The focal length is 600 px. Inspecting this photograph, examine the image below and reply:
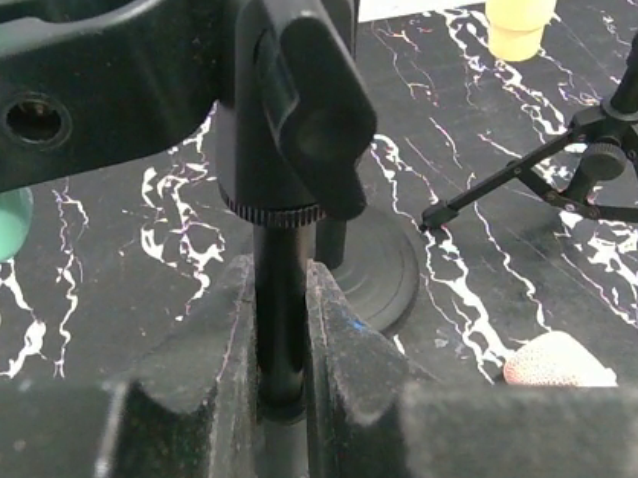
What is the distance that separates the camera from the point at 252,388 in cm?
11.4

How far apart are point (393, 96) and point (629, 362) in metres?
0.25

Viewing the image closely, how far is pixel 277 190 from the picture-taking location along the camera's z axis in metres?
0.10

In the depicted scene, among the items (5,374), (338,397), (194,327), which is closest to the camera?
(338,397)

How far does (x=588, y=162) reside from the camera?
32.1 centimetres

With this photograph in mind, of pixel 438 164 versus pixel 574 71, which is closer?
pixel 438 164

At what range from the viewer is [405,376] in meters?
0.08

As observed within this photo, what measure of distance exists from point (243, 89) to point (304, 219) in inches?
1.04

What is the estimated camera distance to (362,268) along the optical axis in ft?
1.17

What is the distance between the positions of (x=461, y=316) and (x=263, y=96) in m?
0.30

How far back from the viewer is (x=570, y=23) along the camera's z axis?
1.725 feet

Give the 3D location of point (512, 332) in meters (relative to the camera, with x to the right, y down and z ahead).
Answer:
(0.111, 0.053, 0.354)

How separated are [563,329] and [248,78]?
1.056 ft

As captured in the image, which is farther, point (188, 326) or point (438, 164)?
point (438, 164)

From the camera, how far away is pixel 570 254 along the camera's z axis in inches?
15.20

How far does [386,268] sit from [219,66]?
0.921 feet

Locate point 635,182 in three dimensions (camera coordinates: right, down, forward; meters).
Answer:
(0.219, -0.040, 0.421)

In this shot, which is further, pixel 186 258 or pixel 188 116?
pixel 186 258

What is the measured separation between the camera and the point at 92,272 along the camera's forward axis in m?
0.37

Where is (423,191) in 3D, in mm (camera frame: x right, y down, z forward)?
(71, -33, 413)

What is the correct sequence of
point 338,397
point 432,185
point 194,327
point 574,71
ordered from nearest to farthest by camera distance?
point 338,397 → point 194,327 → point 432,185 → point 574,71

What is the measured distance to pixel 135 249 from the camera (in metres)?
0.38

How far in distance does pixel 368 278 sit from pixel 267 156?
0.27m
